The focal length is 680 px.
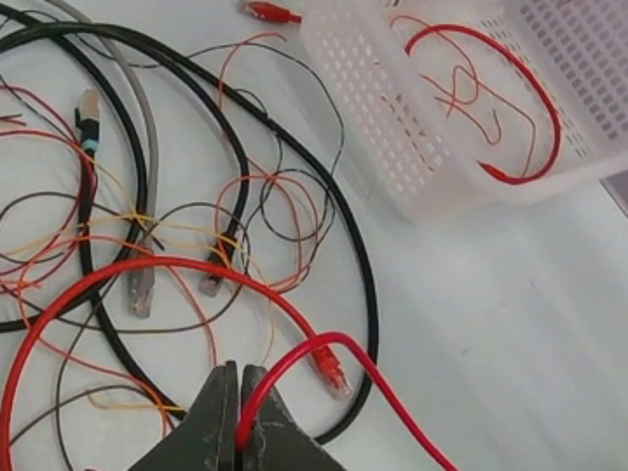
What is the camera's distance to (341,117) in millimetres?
558

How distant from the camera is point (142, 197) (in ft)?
1.39

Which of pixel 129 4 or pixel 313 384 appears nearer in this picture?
pixel 313 384

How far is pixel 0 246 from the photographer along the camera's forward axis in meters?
0.38

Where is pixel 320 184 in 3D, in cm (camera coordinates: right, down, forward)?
(0.4, -3.7, 51.2)

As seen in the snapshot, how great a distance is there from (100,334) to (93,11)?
0.813 ft

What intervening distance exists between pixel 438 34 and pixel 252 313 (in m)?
0.36

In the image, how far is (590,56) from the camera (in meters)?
0.69

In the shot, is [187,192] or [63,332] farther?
[187,192]

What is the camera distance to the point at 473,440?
0.47 m

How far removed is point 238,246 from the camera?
435 millimetres

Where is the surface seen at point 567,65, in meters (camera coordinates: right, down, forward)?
(0.244, -0.163, 0.705)

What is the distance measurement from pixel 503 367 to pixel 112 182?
311mm

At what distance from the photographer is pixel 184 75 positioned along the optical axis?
1.577 ft

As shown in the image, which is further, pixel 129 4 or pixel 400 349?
pixel 129 4

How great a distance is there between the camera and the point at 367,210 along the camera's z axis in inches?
20.64

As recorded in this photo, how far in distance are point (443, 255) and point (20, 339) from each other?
320 mm
